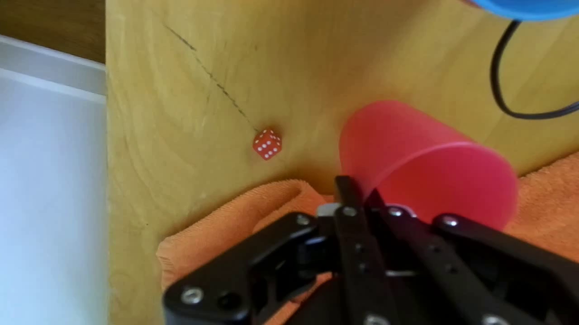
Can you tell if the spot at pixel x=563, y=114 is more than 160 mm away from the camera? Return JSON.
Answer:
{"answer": true}
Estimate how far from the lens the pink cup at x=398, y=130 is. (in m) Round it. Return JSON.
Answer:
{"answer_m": 0.16}
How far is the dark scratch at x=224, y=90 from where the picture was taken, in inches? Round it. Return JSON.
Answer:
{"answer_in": 9}
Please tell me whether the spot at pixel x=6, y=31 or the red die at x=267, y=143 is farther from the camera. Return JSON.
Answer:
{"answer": "spot at pixel x=6, y=31"}
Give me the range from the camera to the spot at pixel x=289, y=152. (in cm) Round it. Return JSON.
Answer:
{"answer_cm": 25}
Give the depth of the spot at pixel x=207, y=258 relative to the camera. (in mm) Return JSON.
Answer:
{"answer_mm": 290}
